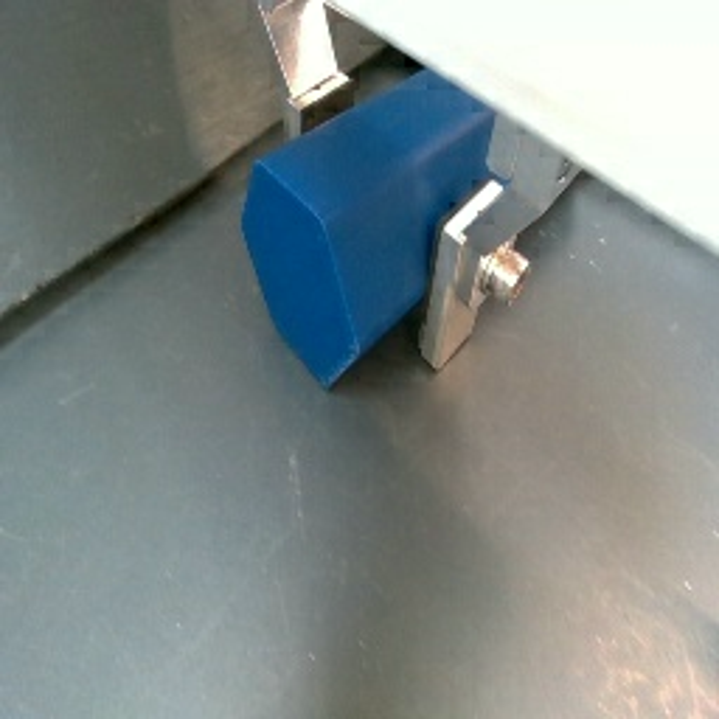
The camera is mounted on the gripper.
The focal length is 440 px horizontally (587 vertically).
How far from the camera would you say the point at x=54, y=560 is? 4 inches
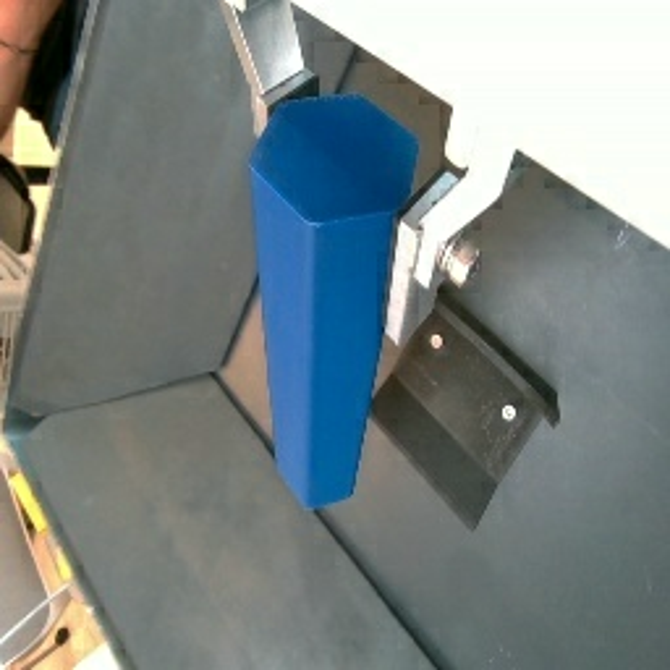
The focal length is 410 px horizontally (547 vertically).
How far from the camera would you say the point at x=550, y=281 is? 13 inches
